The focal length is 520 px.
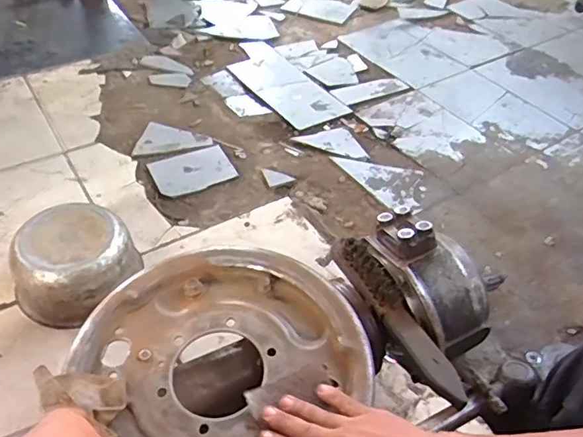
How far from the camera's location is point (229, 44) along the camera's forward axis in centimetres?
169.8

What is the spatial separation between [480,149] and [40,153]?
1105 millimetres

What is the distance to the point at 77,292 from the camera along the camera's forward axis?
0.90m

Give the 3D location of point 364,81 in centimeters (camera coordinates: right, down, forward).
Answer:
(21.9, -40.8, 155.5)

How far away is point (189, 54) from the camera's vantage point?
1.63m

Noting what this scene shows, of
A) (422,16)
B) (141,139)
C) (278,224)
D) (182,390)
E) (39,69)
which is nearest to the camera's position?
(182,390)

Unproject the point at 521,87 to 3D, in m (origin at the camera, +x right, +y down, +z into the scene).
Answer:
(0.705, -0.400, 1.596)

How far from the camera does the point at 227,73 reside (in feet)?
5.15

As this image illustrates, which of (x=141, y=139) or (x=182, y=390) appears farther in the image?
(x=141, y=139)

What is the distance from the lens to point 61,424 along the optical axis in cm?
39.7

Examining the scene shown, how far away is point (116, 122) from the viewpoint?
136.1cm

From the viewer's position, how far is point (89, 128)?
134.4 cm

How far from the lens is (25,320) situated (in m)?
0.95

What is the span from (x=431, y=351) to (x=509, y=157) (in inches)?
37.16

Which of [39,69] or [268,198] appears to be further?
[39,69]

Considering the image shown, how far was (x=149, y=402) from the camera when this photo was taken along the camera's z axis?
0.50 meters

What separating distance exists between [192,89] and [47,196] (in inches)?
21.69

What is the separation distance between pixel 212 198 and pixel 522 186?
734 millimetres

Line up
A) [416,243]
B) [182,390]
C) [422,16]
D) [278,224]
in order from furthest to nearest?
[422,16], [278,224], [416,243], [182,390]

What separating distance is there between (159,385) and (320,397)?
0.16 m

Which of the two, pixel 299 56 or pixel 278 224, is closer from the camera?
pixel 278 224

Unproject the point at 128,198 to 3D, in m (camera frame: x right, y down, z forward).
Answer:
(-0.367, -0.045, 1.168)

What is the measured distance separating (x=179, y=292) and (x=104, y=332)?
89 millimetres
